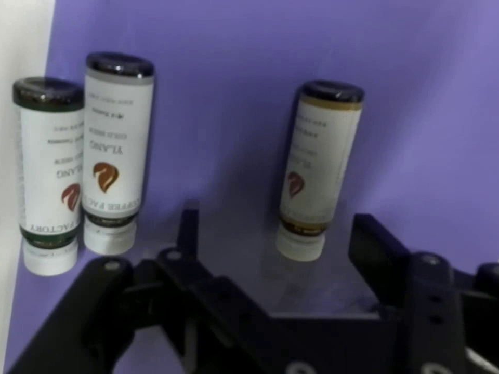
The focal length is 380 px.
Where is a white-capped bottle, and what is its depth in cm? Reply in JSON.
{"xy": [331, 99], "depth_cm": 14.7}
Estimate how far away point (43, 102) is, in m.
0.130
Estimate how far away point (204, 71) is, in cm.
15.7
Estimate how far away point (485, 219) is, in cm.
21.5
